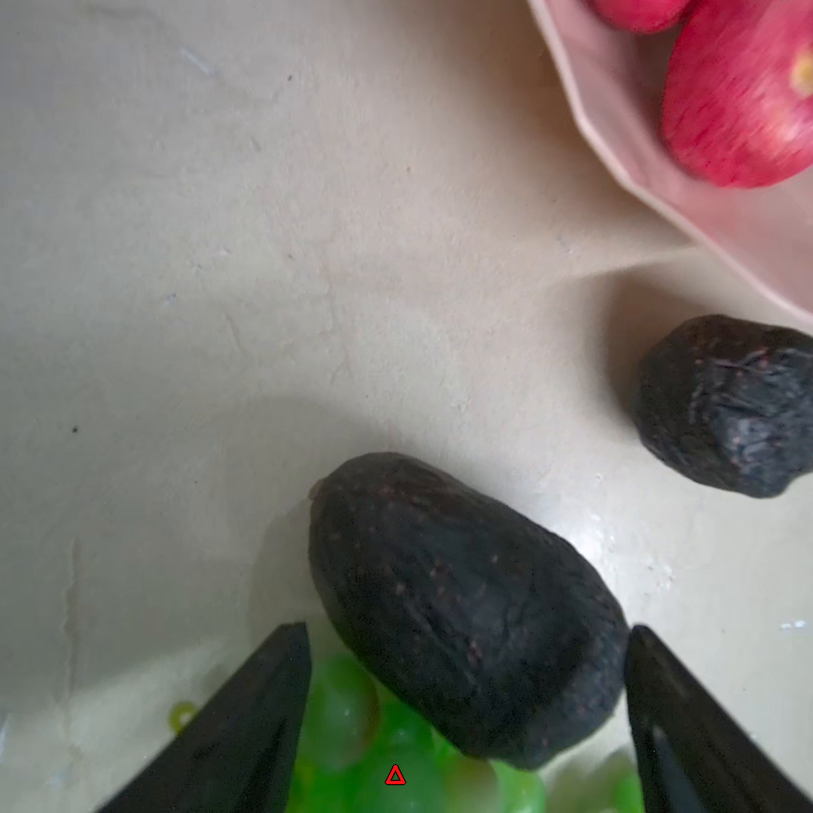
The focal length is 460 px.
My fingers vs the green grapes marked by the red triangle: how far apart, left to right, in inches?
left 0.5
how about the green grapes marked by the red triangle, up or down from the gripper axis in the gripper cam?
down
